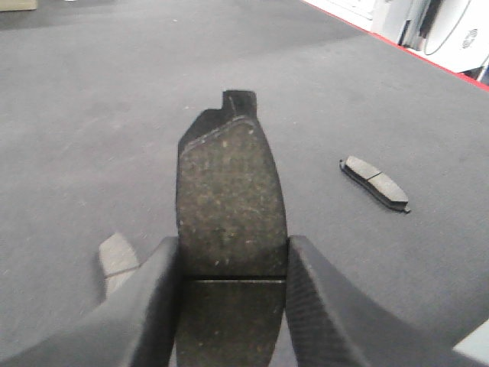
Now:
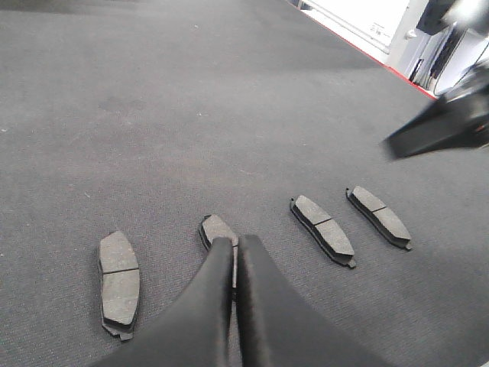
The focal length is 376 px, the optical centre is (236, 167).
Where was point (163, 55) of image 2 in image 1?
[143, 54]
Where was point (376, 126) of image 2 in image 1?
[365, 94]
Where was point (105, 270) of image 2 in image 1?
[107, 273]
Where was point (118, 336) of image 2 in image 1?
hidden
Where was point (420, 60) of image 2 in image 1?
[408, 21]
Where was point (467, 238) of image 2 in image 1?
[466, 192]
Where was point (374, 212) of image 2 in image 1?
[369, 179]
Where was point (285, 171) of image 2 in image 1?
[277, 152]
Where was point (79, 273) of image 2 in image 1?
[83, 278]
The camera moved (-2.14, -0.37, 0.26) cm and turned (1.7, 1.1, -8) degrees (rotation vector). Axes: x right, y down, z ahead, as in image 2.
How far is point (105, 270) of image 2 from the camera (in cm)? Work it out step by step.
Match in image 1: (107, 273)
Lens distortion: small
Without the rotation = (107, 273) rotated by (-1.7, -1.1, 8) degrees = (83, 266)
Disparity in x = 83 - 105 = -22 px
Pixels from centre = 83 - 236 = -153 px
Depth = (focal length × move right - pixels from centre × move ahead) / disparity = (376 × (-2.14) - (-153) × 0.26) / (-22) = (-804.64 - (-39.78)) / (-22) = -764.86 / (-22) = 34.8 cm
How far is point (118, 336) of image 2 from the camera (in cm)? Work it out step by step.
Match in image 1: hidden, so can't triangulate
Depth by eye ≈ 32.4 cm
